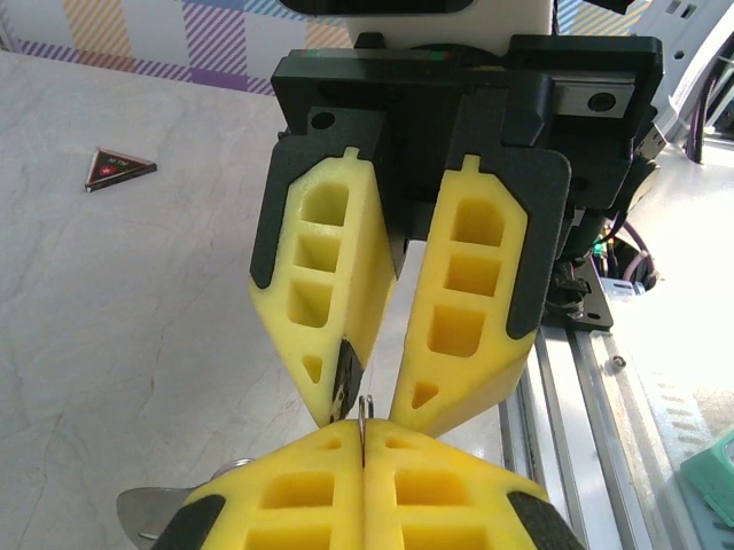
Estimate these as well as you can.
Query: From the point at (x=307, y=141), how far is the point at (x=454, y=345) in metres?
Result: That's roughly 0.061 m.
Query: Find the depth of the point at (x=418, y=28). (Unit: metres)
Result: Approximately 0.117 m.
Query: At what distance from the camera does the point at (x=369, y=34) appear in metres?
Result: It's 0.121 m away.
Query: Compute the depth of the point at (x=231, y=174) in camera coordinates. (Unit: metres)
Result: Its depth is about 0.471 m.
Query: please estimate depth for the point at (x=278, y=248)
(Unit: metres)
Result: Looks like 0.107 m.
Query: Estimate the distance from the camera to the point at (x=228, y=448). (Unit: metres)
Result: 0.273 m from the camera.
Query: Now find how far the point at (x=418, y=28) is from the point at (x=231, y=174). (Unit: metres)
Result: 0.387 m
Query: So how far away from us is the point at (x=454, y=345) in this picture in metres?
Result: It's 0.102 m away.
